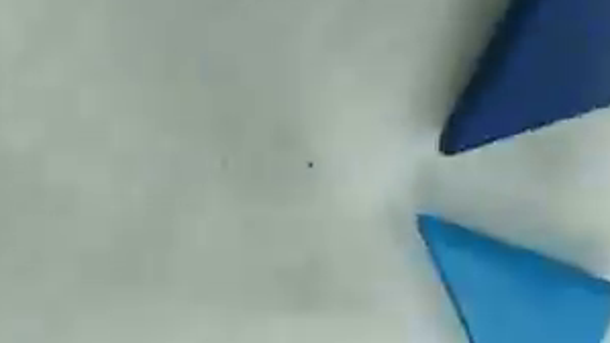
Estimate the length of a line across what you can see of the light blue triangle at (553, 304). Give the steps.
True size ≈ 2.5 cm
Edge pixels: (469, 341), (607, 281)
Size in the image = sqrt((607 - 469)^2 + (341 - 281)^2) = 150 px
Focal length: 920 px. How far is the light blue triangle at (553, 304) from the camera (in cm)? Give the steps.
Depth = focal length * true size / size in the image = 920 * 2.5 / 150 = 15.3 cm
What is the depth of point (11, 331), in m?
0.156
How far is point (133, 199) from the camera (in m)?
0.147
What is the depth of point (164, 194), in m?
0.146
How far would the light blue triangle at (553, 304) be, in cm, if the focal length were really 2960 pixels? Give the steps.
Depth = focal length * true size / size in the image = 2960 * 2.5 / 150 = 49.3 cm
